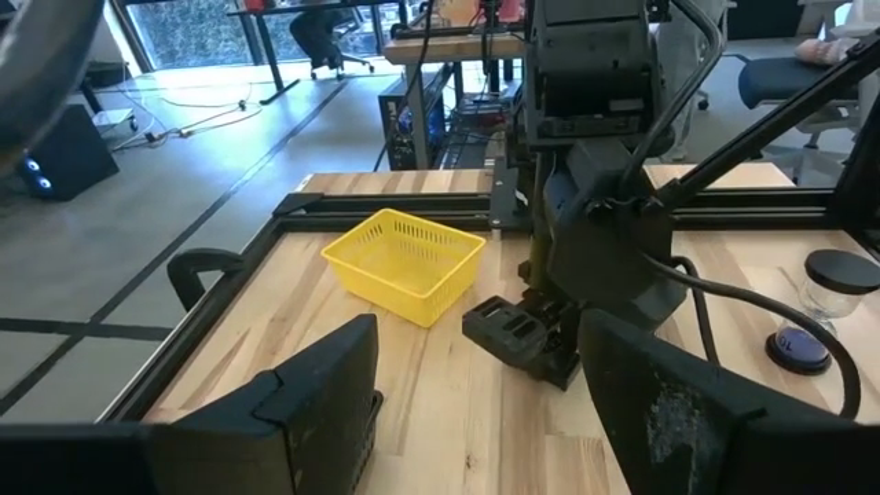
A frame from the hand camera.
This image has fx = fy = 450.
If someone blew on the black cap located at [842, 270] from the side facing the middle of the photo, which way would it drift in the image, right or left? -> Right
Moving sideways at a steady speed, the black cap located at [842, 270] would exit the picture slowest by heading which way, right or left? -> Left
